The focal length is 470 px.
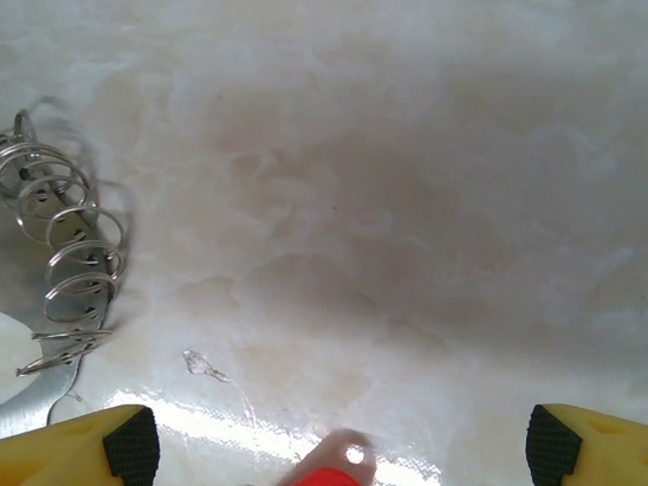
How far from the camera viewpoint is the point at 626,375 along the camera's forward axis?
0.428 ft

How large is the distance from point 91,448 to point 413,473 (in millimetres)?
103

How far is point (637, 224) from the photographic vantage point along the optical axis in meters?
0.129

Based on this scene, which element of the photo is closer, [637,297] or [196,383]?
[637,297]

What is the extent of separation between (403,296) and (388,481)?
0.059 m

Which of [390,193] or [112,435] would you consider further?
[390,193]

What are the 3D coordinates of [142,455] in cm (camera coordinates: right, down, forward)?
(-3.5, 4.1, 8.9)

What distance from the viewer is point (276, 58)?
147 millimetres

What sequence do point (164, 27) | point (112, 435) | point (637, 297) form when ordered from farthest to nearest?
1. point (164, 27)
2. point (637, 297)
3. point (112, 435)

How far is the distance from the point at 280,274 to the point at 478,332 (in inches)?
2.50

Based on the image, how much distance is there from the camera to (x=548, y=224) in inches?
5.25

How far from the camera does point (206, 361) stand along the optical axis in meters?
0.154

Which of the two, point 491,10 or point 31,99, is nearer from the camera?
point 491,10

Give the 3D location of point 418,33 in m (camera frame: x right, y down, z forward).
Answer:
(0.028, -0.063, 0.139)

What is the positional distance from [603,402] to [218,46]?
0.161m

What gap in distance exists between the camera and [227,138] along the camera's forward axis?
0.494 ft

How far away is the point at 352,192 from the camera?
0.144 m

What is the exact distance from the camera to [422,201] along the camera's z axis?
140 millimetres

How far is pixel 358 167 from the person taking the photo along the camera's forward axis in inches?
5.64

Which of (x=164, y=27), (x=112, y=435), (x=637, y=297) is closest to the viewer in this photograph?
(x=112, y=435)

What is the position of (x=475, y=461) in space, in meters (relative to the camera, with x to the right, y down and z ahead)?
(0.047, 0.067, 0.139)

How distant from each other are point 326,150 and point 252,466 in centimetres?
10.6
